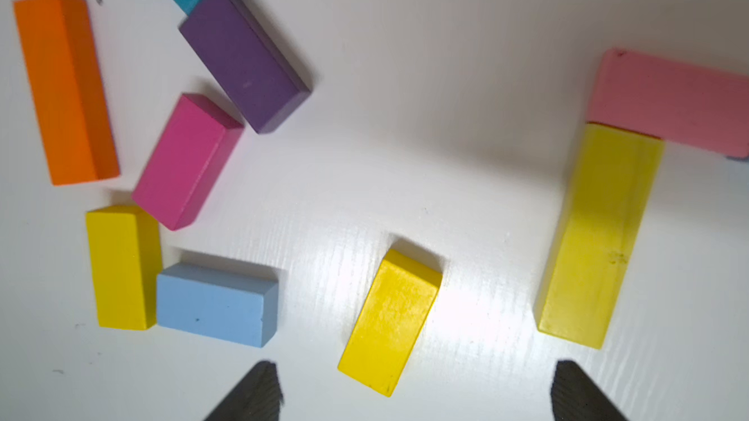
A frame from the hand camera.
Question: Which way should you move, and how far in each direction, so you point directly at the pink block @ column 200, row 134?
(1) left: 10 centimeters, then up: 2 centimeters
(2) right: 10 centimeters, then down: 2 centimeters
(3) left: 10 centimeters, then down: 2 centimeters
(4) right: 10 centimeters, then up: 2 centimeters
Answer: 1

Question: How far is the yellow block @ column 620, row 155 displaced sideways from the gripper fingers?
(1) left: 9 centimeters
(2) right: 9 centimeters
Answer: 2

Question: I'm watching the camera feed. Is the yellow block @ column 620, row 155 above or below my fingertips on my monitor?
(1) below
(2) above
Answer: 2

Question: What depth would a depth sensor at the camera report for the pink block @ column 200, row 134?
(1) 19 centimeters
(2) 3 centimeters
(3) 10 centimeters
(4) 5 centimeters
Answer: 1

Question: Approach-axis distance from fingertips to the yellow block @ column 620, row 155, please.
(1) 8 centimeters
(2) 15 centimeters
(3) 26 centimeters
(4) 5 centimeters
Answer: 1

